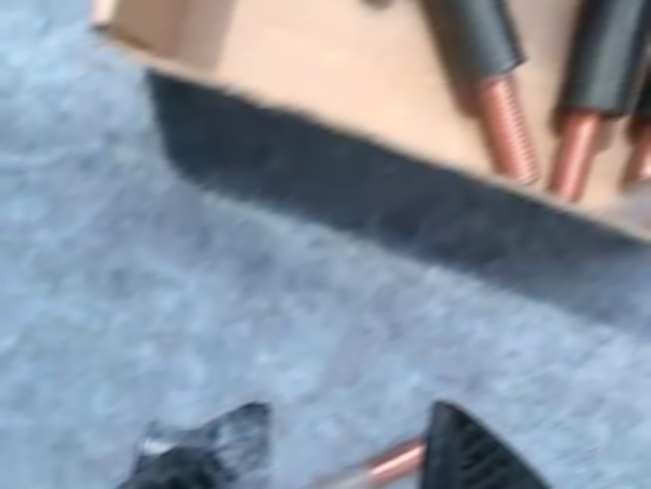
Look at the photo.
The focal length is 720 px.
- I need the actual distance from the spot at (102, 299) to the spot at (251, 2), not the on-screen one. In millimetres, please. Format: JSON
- {"result_mm": 89}
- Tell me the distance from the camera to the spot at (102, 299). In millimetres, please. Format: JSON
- {"result_mm": 201}
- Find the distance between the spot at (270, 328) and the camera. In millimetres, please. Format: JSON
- {"result_mm": 204}
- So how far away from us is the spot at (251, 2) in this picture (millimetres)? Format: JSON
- {"result_mm": 193}
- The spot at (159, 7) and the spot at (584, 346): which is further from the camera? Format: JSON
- {"result": "spot at (584, 346)"}
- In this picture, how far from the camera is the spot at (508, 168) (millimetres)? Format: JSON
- {"result_mm": 191}
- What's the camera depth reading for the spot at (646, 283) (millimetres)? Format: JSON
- {"result_mm": 206}
